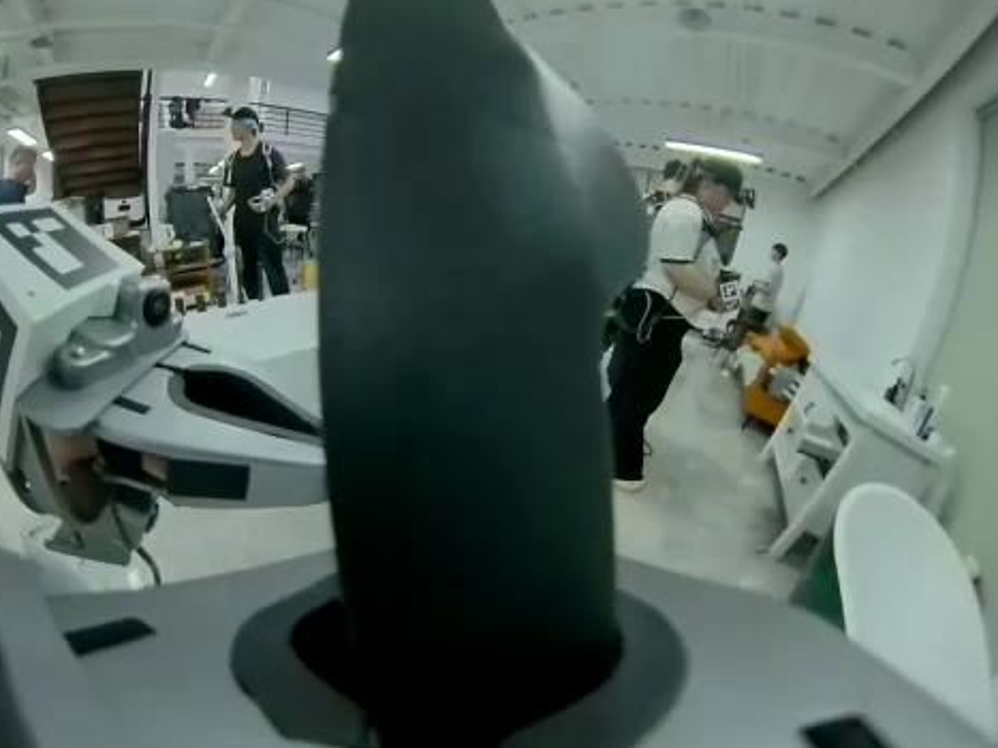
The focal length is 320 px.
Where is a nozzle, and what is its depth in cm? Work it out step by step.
Location: (466, 396)
Endpoints: (320, 371), (600, 385)
Apparent size = √((600 − 320)² + (385 − 371)²) = 280 px
Real size ≈ 5.6 cm
Distance from the camera = focal length × real size ÷ apparent size = 320 × 5.6 ÷ 280 = 6.4 cm
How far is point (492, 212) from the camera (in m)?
0.060
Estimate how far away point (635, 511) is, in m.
1.307
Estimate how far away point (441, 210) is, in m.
0.060
